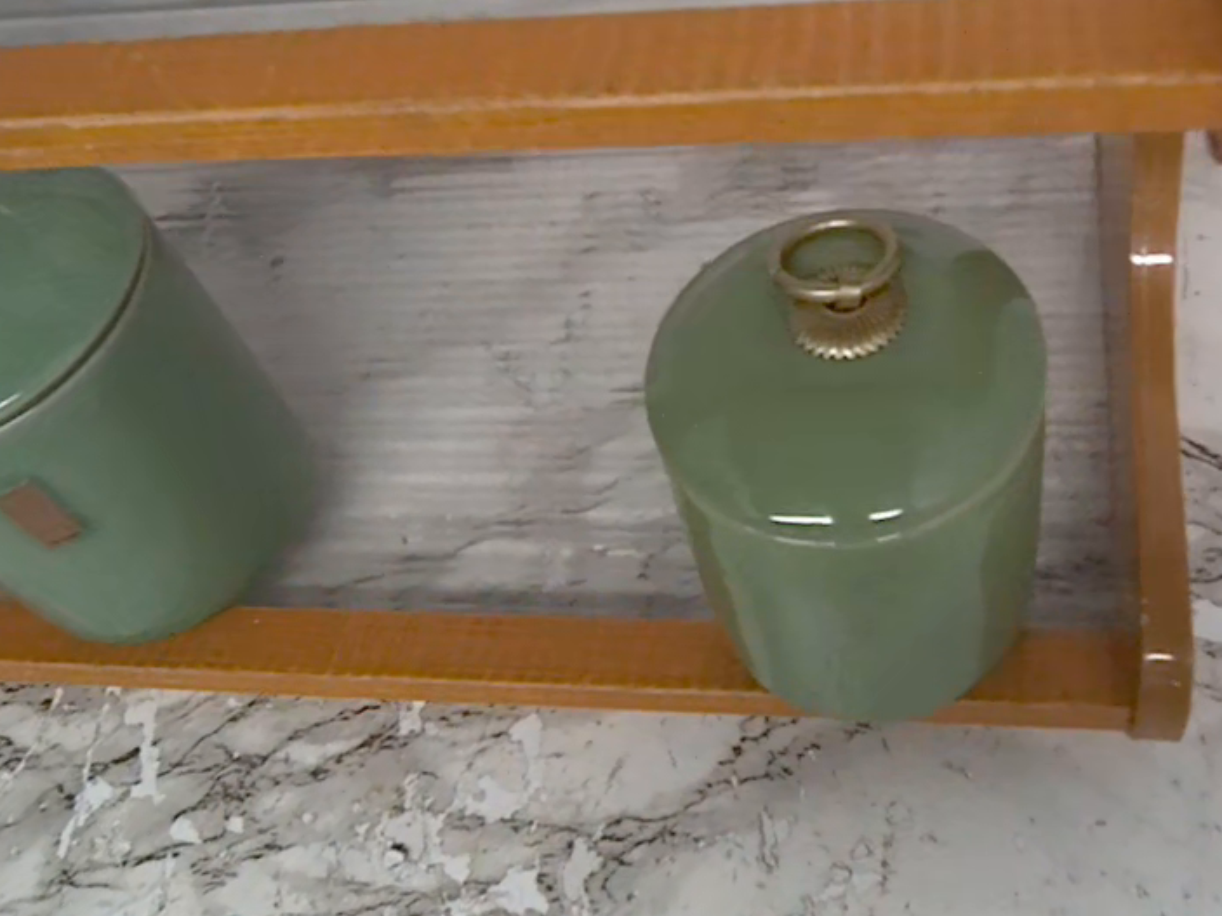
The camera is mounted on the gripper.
The physical length of the straddled green canister near (852, 345) comes to roughly 9.6cm.
The real-world width of the straddled green canister near (852, 345) is close to 6.7cm.
